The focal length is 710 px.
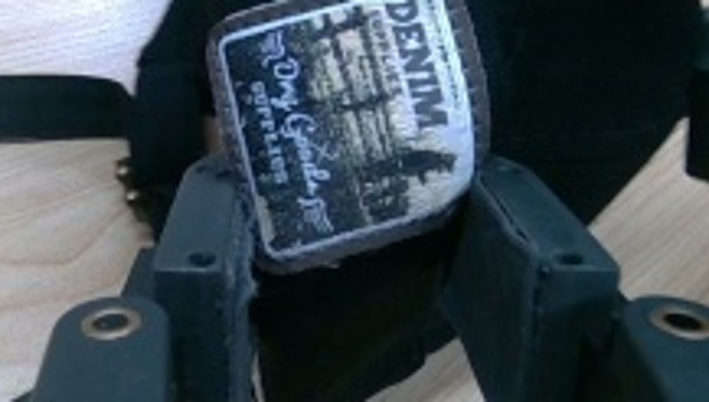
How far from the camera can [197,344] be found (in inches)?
2.67

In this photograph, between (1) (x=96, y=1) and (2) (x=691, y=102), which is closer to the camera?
(2) (x=691, y=102)

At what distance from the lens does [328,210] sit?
0.272 ft

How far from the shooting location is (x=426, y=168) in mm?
84

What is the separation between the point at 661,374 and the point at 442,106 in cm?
3.8

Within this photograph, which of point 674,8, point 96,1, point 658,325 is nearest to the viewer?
point 658,325

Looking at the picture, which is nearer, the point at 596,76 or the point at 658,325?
the point at 658,325

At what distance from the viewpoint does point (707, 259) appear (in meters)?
0.230

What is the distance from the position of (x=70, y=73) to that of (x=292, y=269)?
0.472 ft

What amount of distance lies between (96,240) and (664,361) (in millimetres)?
139

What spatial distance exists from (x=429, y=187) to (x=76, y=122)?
0.133 metres

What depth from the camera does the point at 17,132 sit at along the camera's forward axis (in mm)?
179

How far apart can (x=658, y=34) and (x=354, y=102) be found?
0.077 m

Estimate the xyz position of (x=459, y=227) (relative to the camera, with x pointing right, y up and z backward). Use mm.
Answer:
(13, -3, -90)

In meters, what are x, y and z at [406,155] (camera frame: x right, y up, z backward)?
(0.006, 0.005, -0.083)

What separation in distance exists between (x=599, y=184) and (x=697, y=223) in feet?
0.385

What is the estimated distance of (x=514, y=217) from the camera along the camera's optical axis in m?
0.077

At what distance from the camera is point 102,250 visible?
166 millimetres

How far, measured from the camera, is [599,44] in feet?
0.441

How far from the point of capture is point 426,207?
8.5cm

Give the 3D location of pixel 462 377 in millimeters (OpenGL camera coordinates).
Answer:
(25, -42, -176)

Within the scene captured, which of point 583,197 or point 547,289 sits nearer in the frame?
point 547,289

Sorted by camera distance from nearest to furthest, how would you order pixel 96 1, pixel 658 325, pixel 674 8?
1. pixel 658 325
2. pixel 674 8
3. pixel 96 1
